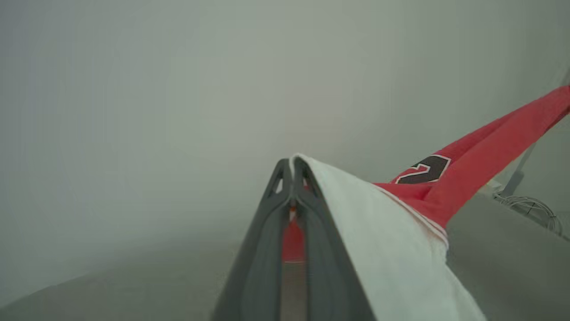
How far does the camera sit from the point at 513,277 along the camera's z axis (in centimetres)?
32.9

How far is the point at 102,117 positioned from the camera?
29.0 cm

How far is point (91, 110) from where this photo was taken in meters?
0.280

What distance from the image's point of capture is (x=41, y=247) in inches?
12.56

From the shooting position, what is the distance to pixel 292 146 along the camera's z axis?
0.439 meters

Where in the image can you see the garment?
[481,146]

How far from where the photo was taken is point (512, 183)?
0.828 metres
